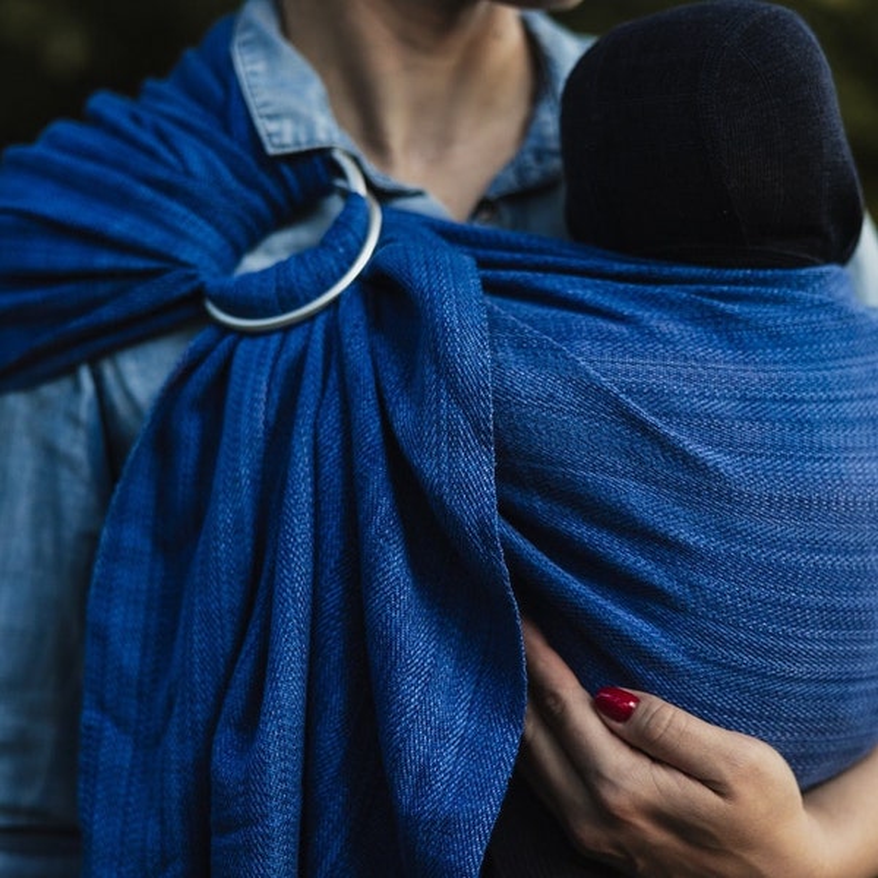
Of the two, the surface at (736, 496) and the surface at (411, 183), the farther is the surface at (411, 183).
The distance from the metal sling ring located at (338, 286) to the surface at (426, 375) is 86 millimeters.
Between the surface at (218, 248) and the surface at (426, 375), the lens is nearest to the surface at (426, 375).
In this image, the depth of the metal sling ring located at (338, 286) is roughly 804 millimeters.
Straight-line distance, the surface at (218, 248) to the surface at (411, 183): 102 millimeters.
